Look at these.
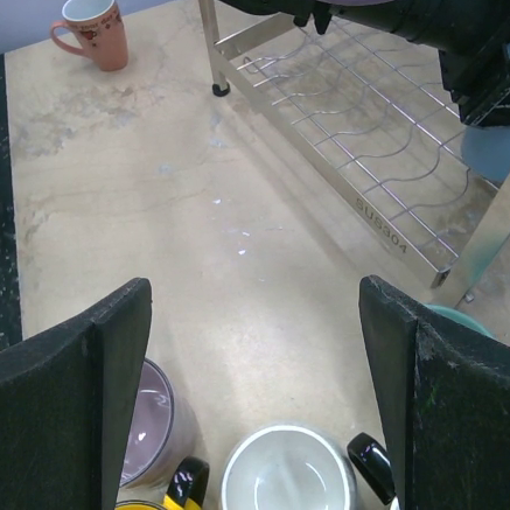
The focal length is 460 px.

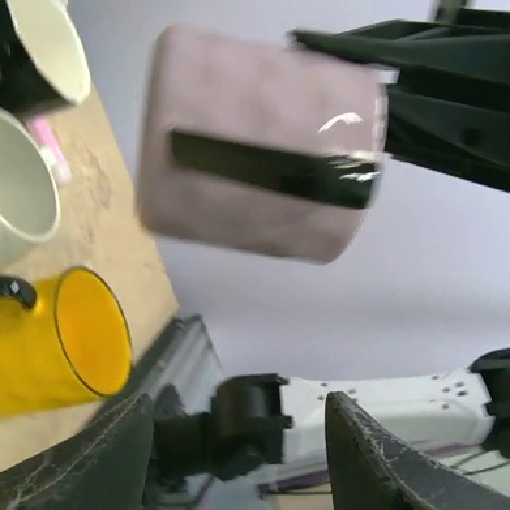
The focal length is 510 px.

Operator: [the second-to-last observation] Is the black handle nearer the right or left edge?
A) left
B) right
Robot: B
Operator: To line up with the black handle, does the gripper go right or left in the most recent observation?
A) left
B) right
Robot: A
